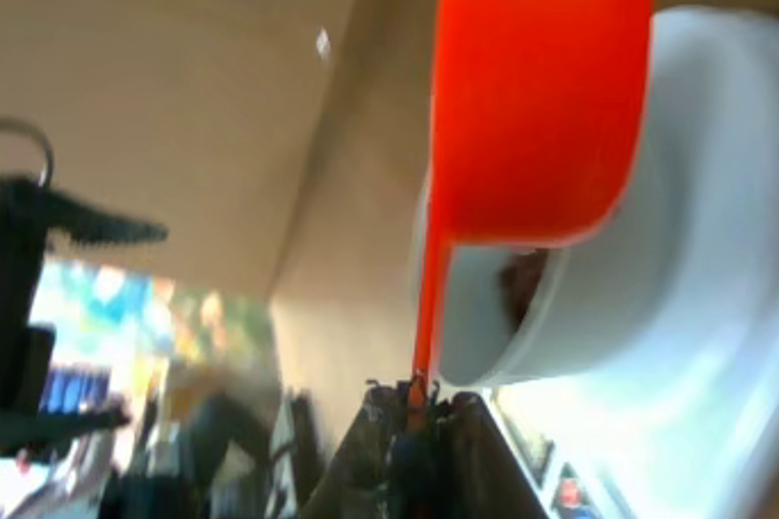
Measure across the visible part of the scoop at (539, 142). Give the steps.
Actual span ~ 2.8 cm
Edge pixels: (431, 135), (633, 149)
Apparent span = sqrt((633 - 431)**2 + (149 - 135)**2) = 202 px
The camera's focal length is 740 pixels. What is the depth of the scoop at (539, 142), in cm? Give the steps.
Distance = focal length * actual span / apparent span = 740 * 2.8 / 202 = 10.3 cm
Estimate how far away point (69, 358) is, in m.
2.595
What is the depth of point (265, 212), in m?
1.091
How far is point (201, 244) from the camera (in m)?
1.081
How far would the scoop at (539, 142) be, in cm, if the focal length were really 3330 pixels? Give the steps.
Distance = focal length * actual span / apparent span = 3330 * 2.8 / 202 = 46.2 cm
